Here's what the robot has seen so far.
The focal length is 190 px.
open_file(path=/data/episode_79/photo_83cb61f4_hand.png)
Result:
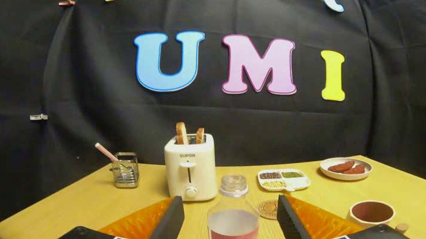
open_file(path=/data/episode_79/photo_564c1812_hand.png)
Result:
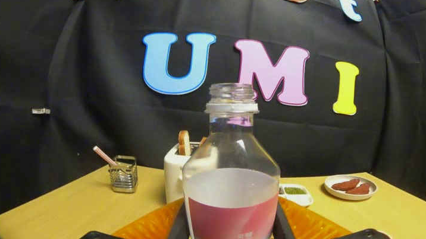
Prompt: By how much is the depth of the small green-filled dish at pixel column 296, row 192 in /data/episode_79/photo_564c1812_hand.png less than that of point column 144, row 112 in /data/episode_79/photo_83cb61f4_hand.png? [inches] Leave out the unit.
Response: 9.7

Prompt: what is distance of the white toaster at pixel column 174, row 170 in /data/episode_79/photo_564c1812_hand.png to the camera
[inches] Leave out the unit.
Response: 16.3

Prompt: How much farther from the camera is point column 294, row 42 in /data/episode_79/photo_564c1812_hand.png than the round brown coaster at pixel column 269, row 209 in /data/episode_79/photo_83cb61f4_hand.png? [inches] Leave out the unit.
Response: 14.6

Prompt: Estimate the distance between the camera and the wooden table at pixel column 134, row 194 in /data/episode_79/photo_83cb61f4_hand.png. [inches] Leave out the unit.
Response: 19.1

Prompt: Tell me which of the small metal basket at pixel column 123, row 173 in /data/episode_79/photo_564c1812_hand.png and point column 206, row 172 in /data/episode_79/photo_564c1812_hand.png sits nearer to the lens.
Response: point column 206, row 172 in /data/episode_79/photo_564c1812_hand.png

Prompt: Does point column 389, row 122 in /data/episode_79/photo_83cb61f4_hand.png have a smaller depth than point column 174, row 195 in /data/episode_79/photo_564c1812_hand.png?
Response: no

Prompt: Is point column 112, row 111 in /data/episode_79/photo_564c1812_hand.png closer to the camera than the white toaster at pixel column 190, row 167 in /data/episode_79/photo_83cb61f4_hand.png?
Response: no

